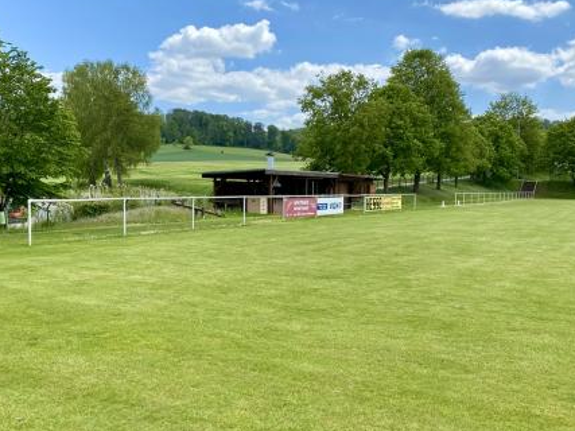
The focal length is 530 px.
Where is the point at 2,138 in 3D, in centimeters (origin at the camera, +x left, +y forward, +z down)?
(1164, 2093, -316)

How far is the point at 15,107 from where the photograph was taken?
22.7 m

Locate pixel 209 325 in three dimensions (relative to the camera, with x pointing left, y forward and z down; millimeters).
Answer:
(825, 5529, 1156)

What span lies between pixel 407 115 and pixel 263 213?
84.8ft

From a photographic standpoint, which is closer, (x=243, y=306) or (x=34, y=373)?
(x=34, y=373)

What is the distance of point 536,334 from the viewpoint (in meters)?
5.46

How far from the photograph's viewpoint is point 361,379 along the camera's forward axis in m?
4.09

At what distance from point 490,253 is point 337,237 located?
4.62m

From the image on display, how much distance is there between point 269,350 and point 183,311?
1754 millimetres

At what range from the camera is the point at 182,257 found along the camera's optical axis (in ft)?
34.9

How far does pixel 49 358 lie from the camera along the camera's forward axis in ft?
14.2

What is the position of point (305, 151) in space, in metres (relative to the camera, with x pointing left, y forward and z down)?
(-1.68, 51.41, -6.23)

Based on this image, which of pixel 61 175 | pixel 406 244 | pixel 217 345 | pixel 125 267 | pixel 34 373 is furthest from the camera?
pixel 61 175

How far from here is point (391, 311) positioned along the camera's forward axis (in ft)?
20.8

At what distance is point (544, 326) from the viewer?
5.79 metres

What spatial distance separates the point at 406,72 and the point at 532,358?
183 feet

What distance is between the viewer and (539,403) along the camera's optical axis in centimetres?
374

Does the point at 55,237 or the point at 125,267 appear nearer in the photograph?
the point at 125,267

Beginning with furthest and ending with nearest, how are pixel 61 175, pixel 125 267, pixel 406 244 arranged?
pixel 61 175
pixel 406 244
pixel 125 267

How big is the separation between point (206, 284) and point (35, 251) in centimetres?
566

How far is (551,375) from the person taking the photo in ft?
14.1

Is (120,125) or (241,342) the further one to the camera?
(120,125)

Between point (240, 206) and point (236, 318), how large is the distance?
83.6 ft
